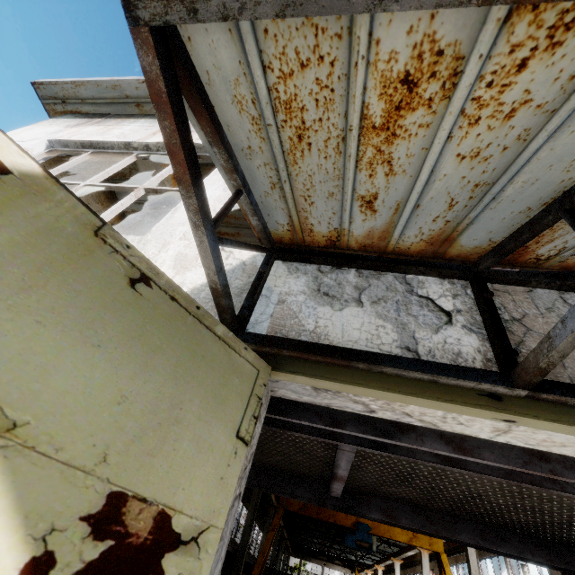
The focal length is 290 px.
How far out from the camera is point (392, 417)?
162 cm

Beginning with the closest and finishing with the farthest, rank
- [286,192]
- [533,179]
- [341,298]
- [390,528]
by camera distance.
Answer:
[533,179], [286,192], [341,298], [390,528]

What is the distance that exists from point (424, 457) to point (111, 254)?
2047 millimetres

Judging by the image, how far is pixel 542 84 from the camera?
2.67 feet

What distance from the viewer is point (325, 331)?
1750mm

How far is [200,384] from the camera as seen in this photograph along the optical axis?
46.1 inches

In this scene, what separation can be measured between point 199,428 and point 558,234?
1.97 m

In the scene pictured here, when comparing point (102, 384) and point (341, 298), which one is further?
point (341, 298)

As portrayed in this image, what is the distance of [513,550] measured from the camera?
2787 mm

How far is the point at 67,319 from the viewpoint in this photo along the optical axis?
0.89 metres

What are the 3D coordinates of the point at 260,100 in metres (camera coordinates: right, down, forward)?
(-0.09, -0.67, 1.02)

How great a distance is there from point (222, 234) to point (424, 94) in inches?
307

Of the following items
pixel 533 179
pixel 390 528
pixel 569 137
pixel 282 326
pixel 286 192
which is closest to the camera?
pixel 569 137

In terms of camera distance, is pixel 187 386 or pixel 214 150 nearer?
pixel 187 386

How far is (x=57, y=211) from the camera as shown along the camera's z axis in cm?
96

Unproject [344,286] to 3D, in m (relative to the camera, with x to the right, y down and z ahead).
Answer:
(0.40, -0.01, 2.03)

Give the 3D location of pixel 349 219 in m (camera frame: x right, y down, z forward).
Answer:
(0.37, -0.40, 1.71)

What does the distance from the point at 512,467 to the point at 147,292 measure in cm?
207

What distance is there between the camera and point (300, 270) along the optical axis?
218 centimetres

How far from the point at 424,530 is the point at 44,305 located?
383cm

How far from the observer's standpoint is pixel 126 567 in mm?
805

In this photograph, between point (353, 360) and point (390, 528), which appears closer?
point (353, 360)

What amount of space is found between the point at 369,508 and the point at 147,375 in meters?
3.21
